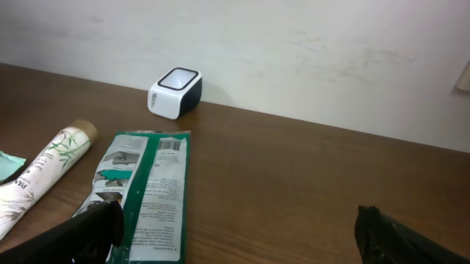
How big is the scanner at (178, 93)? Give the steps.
Real size: about 11.9 cm
Endpoints: (151, 86), (200, 99)
Size in the image = sqrt((200 - 151)^2 + (99 - 86)^2) = 51 px
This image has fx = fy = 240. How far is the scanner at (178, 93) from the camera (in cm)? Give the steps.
Depth = focal length * real size / size in the image = 240 * 11.9 / 51 = 56.0 cm
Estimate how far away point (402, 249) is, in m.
0.07
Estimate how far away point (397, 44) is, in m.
0.48
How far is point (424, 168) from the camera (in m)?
0.47
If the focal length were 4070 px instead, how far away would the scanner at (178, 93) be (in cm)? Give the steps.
Depth = focal length * real size / size in the image = 4070 * 11.9 / 51 = 949.7 cm
